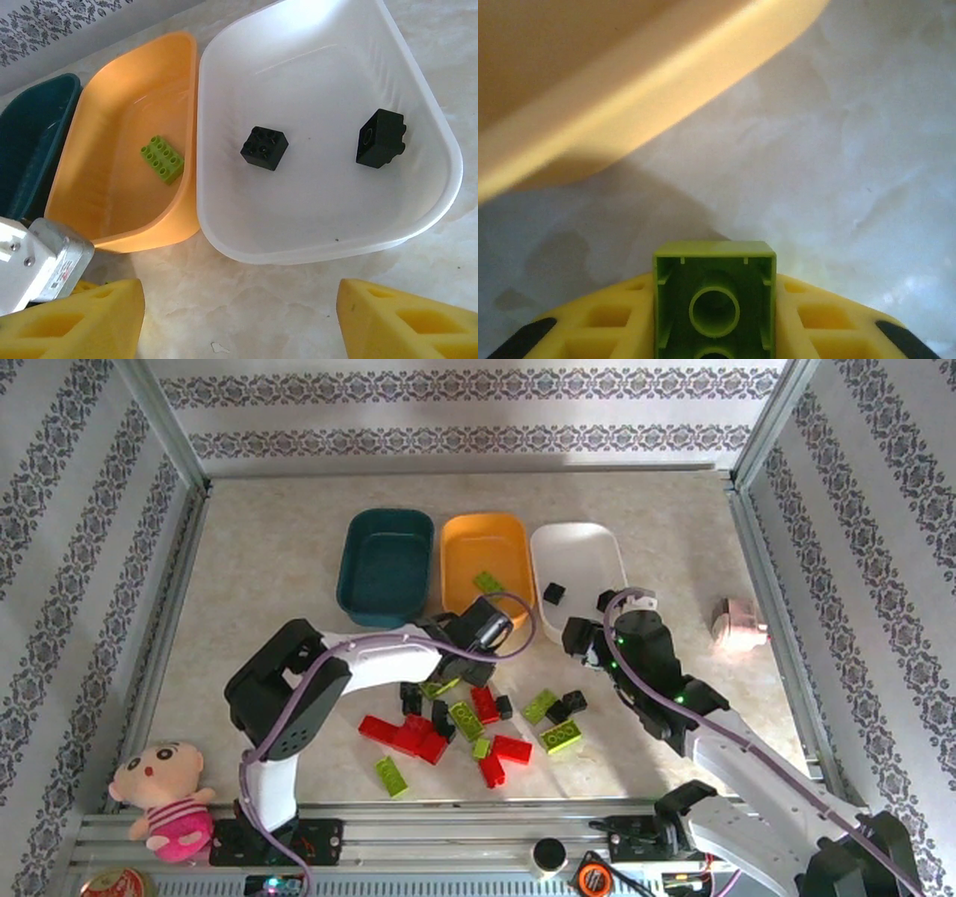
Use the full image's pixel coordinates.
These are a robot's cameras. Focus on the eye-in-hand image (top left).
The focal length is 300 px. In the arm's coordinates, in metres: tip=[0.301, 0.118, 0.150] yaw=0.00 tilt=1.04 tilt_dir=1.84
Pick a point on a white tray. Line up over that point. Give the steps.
White tray: at (422, 127)
Going straight down, the gripper lands at: (322, 324)
Gap right in the picture ≈ 0.088 m
Gap up in the picture ≈ 0.108 m
Picture right, in the arm's axes = (cos(yaw), sin(yaw)) = (cos(0.00), sin(0.00)) = (1.000, 0.000)
Picture up, in the arm's axes = (-sin(yaw), cos(yaw)) = (0.000, 1.000)
Move = gap right · picture right + gap up · picture up = 0.088 · (1.000, 0.000) + 0.108 · (0.000, 1.000) = (0.088, 0.108) m
Goal = tip + move = (0.301, 0.118) + (0.088, 0.108) = (0.389, 0.226) m
Length of the move = √(0.088² + 0.108²) = 0.139 m
Lined up to begin with (within 0.02 m)? 0.139 ≥ 0.02, so no
